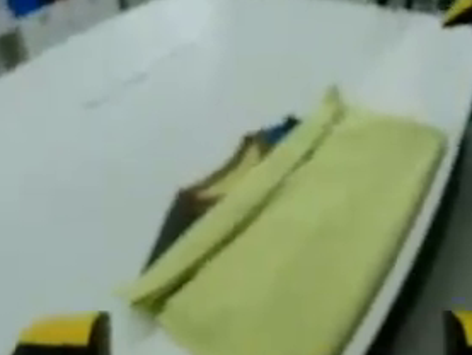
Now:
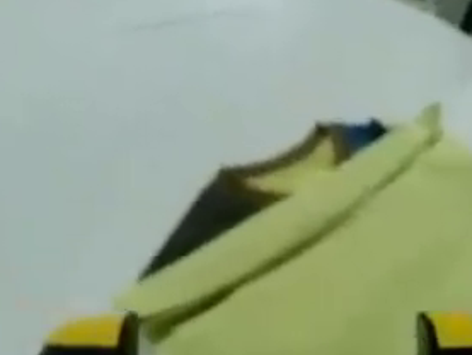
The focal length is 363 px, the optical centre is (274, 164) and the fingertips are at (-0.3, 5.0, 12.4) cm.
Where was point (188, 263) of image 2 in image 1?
[162, 261]
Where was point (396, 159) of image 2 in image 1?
[308, 142]
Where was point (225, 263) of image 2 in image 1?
[186, 254]
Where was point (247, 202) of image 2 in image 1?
[199, 208]
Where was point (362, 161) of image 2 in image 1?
[279, 152]
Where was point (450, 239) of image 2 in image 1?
[364, 188]
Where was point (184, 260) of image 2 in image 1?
[161, 259]
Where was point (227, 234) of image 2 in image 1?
[184, 235]
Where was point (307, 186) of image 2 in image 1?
[239, 184]
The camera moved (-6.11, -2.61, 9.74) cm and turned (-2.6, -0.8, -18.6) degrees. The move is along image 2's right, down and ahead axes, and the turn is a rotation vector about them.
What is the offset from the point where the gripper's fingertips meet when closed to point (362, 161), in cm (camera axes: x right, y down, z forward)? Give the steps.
Match in image 1: (279, 152)
Lens distortion: small
With the camera's turn undone = (279, 152) rotated by (2.6, 0.8, 18.6) degrees = (290, 139)
Shift in x = 290 − 362 = -72 px
Pixels from centre = 290 − 274 = 16 px
Depth = (focal length × move right − pixels from centre × move ahead) ÷ shift = (363 × (-6.11) − 16 × 9.74) ÷ (-72) = (-2217.93 − 155.84) ÷ (-72) = -2373.77 ÷ (-72) = 33.0 cm
Right of the camera = (x − centre x) × depth ÷ focal length = (362 − 274) × 33.0 ÷ 363 = 8.0 cm
Down from the camera = (y − centre y) × depth ÷ focal length = (161 − 164) × 33.0 ÷ 363 = -0.3 cm
From the fingertips = (right, down, depth) − fingertips = (8.0, -0.3, 33.0) − (-0.3, 5.0, 12.4) = (8.3, -5.3, 20.6) cm
Would the fingertips close on that exact spot? no
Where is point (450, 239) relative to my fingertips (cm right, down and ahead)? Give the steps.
Match in image 1: (364, 188)
Lens distortion: too large to triangulate
Depth ≈ 28.1 cm
Right of the camera ≈ 15.1 cm
Down from the camera ≈ 6.5 cm
From the fingertips = (right, down, depth) − fingertips = (15.1, 6.5, 28.1) − (-0.3, 5.0, 12.4) = (15.4, 1.5, 15.7) cm
Would the fingertips close on that exact spot? no
